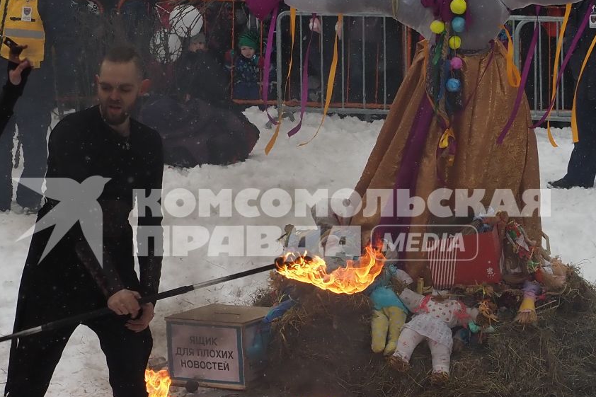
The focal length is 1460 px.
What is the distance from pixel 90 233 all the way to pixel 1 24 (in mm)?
4655

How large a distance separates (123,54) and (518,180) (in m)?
2.63

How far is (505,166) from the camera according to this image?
7558 mm

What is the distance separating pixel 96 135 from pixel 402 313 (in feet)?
7.66

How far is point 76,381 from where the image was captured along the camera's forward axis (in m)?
7.82

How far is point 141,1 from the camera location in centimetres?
1181

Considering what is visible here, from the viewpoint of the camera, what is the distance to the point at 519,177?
24.9 ft

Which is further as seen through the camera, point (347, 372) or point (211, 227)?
point (211, 227)

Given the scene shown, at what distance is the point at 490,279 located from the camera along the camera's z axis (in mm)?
7582

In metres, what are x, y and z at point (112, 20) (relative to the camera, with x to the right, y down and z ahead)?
(-1.46, -1.40, 11.48)

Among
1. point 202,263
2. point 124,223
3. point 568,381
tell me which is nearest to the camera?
point 124,223

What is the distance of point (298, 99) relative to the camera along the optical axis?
1226cm

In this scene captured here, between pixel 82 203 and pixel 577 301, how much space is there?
10.3ft

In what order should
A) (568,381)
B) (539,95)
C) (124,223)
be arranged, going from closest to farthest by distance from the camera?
1. (124,223)
2. (568,381)
3. (539,95)

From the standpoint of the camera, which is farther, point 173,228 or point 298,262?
point 173,228

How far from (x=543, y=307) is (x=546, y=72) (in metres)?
5.02

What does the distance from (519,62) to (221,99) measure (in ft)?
9.28

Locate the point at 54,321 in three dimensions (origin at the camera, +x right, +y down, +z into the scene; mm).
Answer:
(-957, 483, 5695)

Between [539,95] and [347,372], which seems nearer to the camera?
[347,372]

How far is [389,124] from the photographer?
7.82m

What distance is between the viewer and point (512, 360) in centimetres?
733

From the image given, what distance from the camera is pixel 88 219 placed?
18.5 feet

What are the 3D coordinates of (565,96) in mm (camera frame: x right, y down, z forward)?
(2226, -846, 12148)
